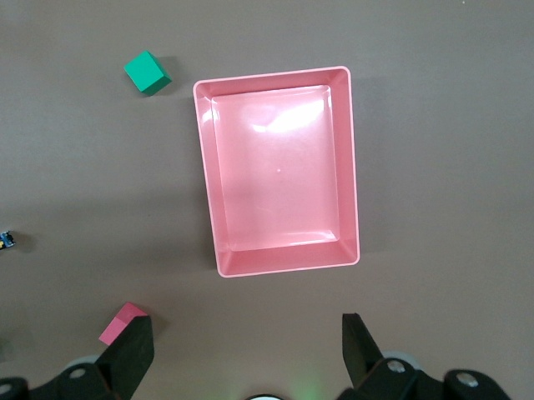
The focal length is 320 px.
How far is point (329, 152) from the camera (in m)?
0.602
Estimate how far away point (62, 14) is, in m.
0.554
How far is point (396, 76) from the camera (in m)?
0.577
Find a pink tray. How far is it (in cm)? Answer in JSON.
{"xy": [277, 137], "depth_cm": 59.7}
